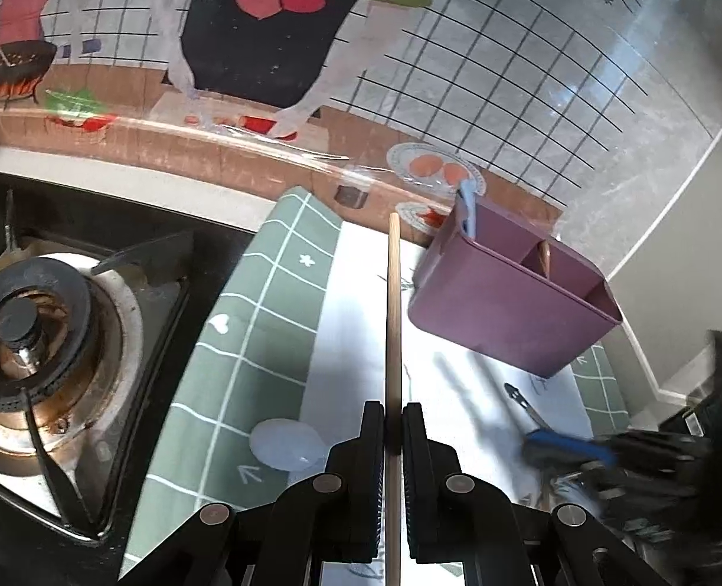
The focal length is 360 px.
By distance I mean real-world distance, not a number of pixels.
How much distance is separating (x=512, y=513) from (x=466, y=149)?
362 millimetres

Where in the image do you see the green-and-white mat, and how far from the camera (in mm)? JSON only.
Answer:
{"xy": [248, 331], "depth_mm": 245}

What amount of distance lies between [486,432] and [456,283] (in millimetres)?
126

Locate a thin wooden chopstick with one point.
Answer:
(394, 301)

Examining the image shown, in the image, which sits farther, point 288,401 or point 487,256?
point 487,256

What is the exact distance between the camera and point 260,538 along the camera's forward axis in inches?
2.50

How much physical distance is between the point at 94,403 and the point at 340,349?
18.4 centimetres

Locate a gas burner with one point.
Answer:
(29, 343)

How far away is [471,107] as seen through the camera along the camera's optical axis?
0.321m

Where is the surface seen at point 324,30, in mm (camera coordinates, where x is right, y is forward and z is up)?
(-40, 275, 247)

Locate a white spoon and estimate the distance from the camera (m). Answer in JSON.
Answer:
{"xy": [286, 443], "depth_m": 0.209}

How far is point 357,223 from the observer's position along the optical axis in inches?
15.93

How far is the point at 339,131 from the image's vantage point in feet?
1.143

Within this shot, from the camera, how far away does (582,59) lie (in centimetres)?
26.2

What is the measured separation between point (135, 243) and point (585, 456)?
0.365 m

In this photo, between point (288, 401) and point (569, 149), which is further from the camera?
point (569, 149)

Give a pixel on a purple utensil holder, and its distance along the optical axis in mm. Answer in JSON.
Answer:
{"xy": [507, 307], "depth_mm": 289}

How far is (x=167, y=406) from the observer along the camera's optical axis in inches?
7.54

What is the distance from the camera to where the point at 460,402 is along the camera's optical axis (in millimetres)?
282

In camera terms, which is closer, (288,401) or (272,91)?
(288,401)

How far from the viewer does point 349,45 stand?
285 mm

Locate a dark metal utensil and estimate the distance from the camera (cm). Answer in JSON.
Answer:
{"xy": [525, 405], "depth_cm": 30.2}

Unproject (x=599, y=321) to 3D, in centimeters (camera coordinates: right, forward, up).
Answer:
(21.4, 27.6, -2.3)
